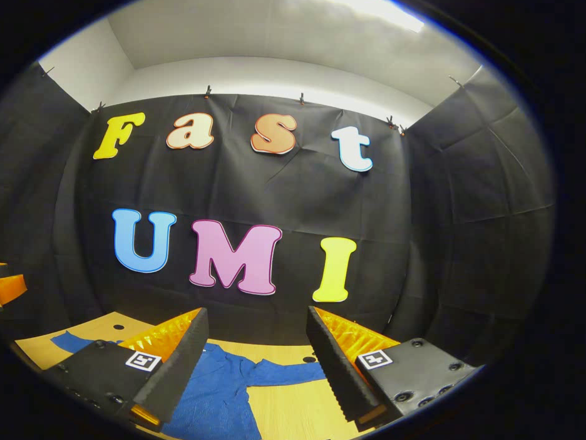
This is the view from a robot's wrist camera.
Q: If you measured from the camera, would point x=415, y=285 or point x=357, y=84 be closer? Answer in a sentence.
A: Point x=415, y=285 is nearer.
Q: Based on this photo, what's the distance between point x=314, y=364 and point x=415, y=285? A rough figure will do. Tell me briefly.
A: approx 0.61 m
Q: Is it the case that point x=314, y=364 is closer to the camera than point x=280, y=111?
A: Yes.
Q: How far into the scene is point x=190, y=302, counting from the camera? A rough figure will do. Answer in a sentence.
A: I'd say 0.69 m.
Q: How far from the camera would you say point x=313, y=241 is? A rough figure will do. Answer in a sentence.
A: I'd say 0.77 m.
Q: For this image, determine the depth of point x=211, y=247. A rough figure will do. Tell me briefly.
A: Roughly 0.71 m.
